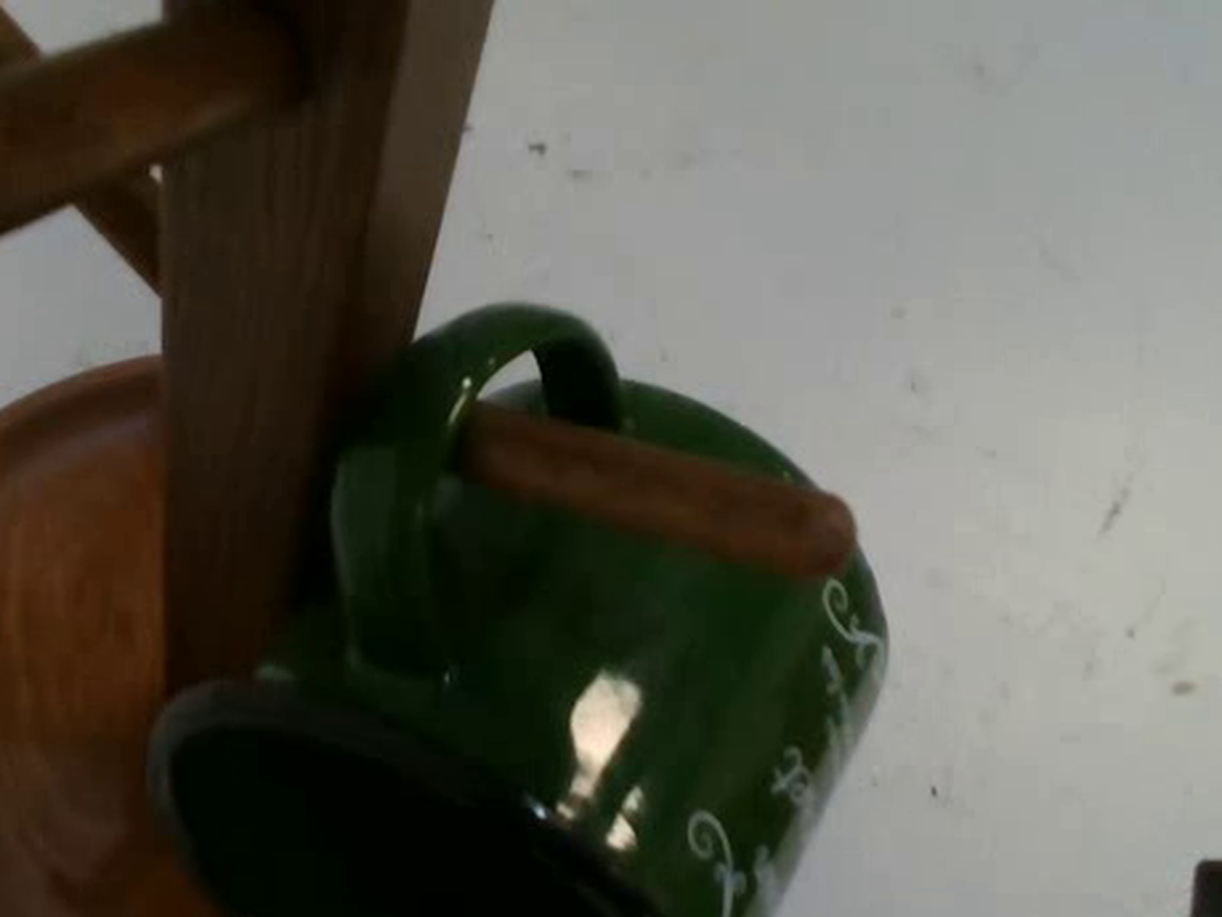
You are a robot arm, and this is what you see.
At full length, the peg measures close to 45 millimeters.
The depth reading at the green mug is 193 millimeters.
